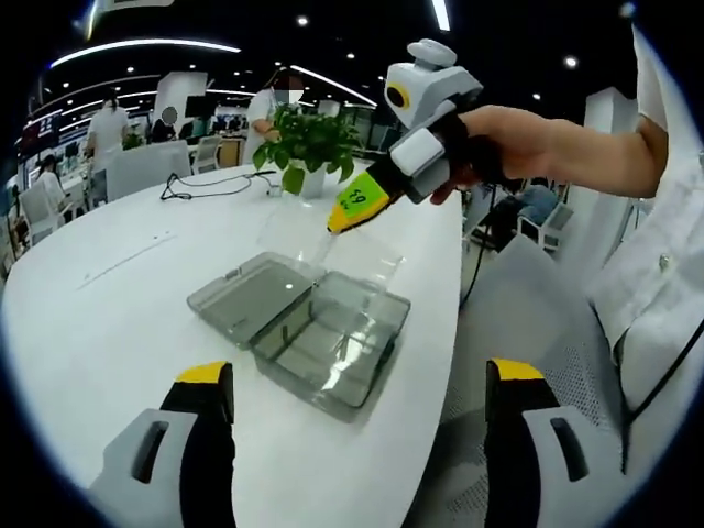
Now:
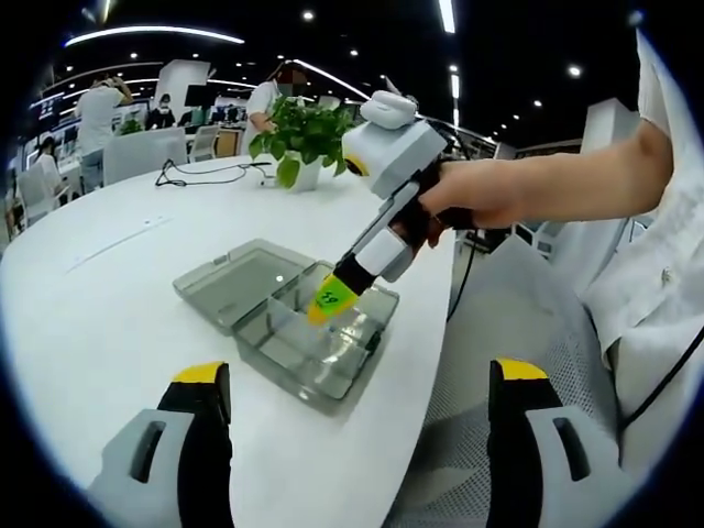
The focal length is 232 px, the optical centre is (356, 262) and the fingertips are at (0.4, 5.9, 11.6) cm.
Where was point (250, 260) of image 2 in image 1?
[261, 272]
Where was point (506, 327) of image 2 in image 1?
[515, 327]
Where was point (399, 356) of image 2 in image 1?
[413, 361]
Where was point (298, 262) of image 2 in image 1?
[310, 273]
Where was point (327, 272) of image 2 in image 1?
[339, 282]
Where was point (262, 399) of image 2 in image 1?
[280, 409]
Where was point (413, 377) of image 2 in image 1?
[427, 381]
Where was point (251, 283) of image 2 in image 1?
[264, 296]
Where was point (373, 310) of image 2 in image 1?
[386, 317]
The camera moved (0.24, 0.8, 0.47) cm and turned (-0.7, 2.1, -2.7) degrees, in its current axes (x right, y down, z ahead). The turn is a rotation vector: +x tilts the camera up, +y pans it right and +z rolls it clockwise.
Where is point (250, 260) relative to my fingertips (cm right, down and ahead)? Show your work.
Match in image 1: (261, 272)
Lens distortion: small
Without the rotation = (261, 272) rotated by (0.7, -2.1, 2.7) degrees = (251, 265)
Parallax in y = 265 - 260 = 5 px, too small to triangulate
Depth by eye ~ 30.5 cm
Right of the camera ~ -15.1 cm
Down from the camera ~ -0.4 cm
From the fingertips = (right, down, depth) - fingertips = (-15.1, -0.4, 30.5) - (0.4, 5.9, 11.6) = (-15.5, -6.3, 18.9) cm
Between the fingers? no
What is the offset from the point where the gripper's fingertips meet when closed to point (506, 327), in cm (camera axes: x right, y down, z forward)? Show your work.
Match in image 1: (515, 327)
Lens distortion: too large to triangulate
Depth by eye ~ 23.7 cm
Right of the camera ~ 18.6 cm
Down from the camera ~ 8.0 cm
From the fingertips = (right, down, depth) - fingertips = (18.6, 8.0, 23.7) - (0.4, 5.9, 11.6) = (18.2, 2.1, 12.1) cm
Between the fingers? no
